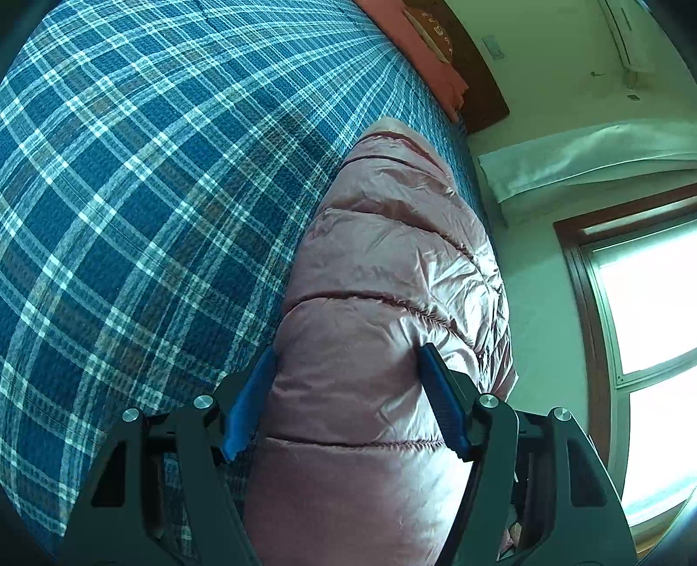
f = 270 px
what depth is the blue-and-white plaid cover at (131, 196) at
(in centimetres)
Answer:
9.7 cm
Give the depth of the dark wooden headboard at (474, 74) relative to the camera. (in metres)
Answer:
1.123 m
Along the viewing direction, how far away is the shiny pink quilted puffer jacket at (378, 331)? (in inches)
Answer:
4.3 in
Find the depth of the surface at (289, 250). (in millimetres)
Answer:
180 mm
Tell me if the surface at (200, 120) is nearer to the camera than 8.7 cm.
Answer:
No
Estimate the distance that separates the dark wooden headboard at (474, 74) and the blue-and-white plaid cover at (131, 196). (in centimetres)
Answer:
181.9 cm
